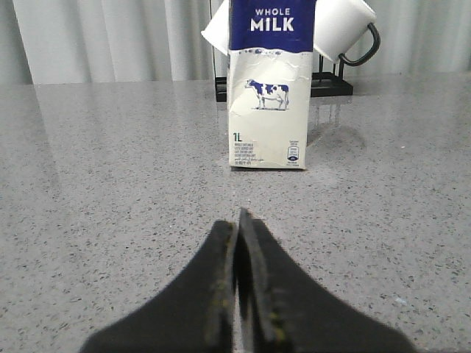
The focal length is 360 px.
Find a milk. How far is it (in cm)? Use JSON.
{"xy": [270, 36], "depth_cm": 29.9}
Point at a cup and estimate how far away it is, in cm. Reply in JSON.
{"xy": [342, 21], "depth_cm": 51.5}
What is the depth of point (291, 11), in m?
0.288
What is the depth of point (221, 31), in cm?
52.2
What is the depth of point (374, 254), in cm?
23.6
